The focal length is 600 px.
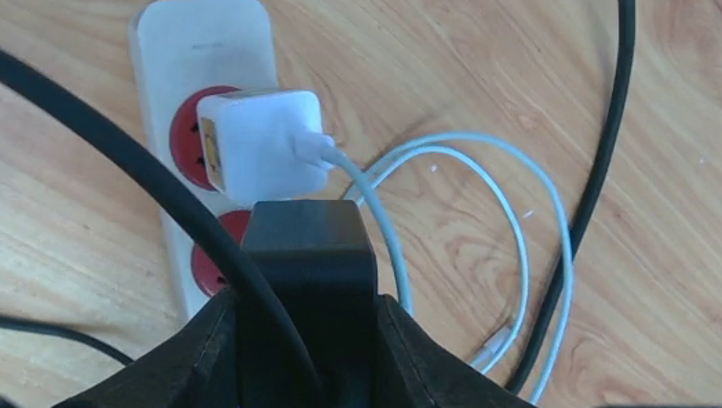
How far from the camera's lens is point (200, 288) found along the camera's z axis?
0.216 m

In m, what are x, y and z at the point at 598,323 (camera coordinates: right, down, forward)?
(0.137, 0.070, 0.354)

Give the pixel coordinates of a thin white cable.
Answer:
[364,199]

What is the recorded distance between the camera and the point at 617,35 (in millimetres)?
312

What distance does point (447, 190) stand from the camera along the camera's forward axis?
288 mm

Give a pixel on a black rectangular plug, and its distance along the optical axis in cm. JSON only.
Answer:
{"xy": [303, 265], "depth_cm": 12.0}

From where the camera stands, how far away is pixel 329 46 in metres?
0.248

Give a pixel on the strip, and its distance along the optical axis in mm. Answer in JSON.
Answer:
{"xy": [203, 29], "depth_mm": 197}

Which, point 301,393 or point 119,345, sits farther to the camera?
point 119,345

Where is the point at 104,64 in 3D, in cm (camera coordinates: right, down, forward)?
(-9.4, -5.1, 21.1)

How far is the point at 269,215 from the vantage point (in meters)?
0.146

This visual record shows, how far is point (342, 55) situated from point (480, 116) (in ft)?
0.250

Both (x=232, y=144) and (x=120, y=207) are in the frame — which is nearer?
(x=232, y=144)

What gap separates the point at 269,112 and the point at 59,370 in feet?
0.460

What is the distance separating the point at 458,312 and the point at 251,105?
0.580 feet

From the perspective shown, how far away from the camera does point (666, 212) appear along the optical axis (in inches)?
14.08

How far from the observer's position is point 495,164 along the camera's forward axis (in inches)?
11.70

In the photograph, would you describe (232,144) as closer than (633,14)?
Yes

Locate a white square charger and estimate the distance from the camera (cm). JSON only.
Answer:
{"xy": [261, 142], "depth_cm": 17.9}

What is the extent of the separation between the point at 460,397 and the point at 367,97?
19.0 centimetres

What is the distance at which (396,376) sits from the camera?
10.1cm
